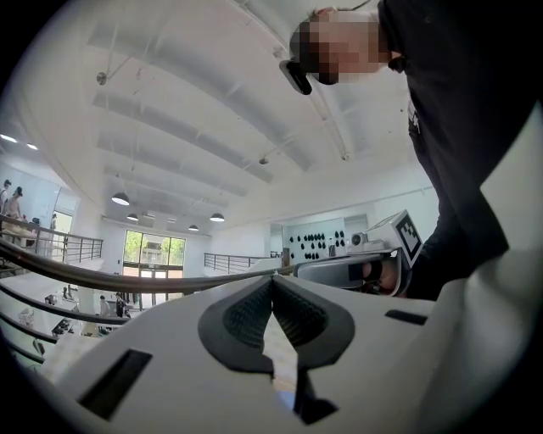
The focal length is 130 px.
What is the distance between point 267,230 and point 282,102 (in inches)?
143.94

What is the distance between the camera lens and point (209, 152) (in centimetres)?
287.8

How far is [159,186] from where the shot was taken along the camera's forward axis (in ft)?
12.114

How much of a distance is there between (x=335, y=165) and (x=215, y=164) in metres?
3.457

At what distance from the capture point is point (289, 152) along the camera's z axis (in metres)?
2.995

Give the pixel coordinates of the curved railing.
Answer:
(126,280)

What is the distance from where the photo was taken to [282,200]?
4.047m

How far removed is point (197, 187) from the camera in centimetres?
429.1

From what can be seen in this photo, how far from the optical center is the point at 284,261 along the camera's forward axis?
3732 mm

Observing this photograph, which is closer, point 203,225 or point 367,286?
point 367,286

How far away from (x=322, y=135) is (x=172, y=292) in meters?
3.405

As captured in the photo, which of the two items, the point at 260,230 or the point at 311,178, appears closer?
the point at 311,178

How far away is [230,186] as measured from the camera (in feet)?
15.176

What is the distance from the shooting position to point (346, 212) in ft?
13.103

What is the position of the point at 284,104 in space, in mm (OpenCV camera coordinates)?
(255, -2016, 1920)

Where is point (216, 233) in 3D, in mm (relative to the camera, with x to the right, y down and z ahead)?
(-2676, 953, 6046)

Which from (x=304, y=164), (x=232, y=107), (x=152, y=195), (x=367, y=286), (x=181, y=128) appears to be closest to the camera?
(x=367, y=286)

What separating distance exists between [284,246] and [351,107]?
5139 mm
